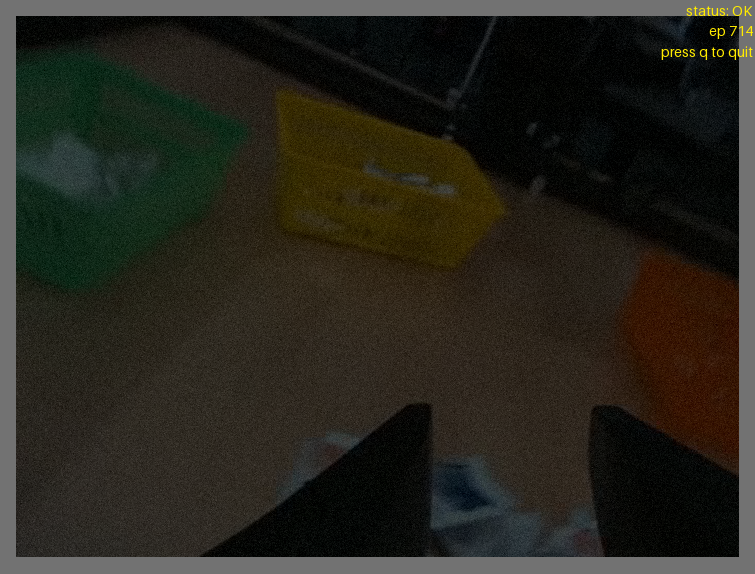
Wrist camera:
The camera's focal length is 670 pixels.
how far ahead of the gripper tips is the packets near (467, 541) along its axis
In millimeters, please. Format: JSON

{"result_mm": 129}

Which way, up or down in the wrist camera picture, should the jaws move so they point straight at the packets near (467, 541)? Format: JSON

{"result": "down"}

